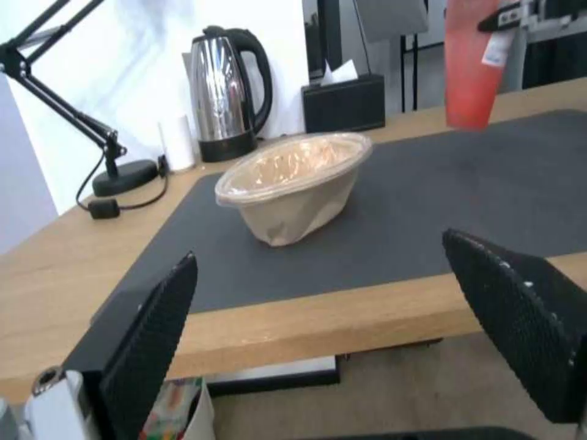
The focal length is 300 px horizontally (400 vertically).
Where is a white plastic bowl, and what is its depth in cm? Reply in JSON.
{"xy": [290, 187], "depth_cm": 29.9}
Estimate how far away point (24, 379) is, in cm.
26.9
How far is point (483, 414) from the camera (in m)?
1.131
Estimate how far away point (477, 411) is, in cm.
114.3
